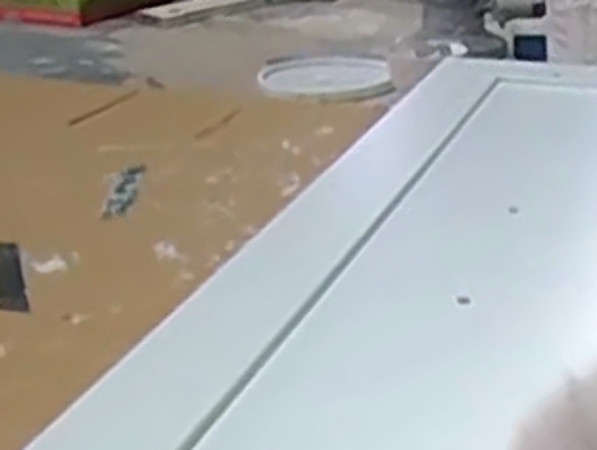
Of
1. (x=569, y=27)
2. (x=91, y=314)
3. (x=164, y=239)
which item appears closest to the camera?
(x=91, y=314)

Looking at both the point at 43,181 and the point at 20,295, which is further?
the point at 43,181

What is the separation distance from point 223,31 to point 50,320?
29.00 inches

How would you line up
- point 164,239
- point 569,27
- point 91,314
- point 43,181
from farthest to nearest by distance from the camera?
point 569,27 → point 43,181 → point 164,239 → point 91,314

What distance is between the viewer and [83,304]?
0.555m

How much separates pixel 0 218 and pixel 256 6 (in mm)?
704

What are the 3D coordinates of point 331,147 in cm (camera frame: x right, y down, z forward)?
(2.3, -5.6, 80.8)

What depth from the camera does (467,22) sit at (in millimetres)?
973

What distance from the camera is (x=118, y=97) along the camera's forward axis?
37.60 inches

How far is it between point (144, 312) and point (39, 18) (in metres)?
0.804

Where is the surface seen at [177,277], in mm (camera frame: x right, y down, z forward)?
(-64, 28, 592)

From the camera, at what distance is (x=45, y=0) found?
1280 millimetres

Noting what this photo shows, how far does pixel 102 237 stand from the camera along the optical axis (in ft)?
2.103

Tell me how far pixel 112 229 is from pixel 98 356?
151 mm

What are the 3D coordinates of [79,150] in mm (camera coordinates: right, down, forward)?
(-156, -53, 800)

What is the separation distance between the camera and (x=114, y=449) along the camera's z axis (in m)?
0.301

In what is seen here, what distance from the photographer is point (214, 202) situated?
690 millimetres

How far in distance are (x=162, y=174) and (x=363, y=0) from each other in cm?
68.0

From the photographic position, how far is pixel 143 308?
1.826 ft

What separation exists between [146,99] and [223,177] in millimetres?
238

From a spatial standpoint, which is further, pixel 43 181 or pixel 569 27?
pixel 569 27

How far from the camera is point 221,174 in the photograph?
2.420 feet

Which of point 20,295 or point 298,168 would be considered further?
point 298,168
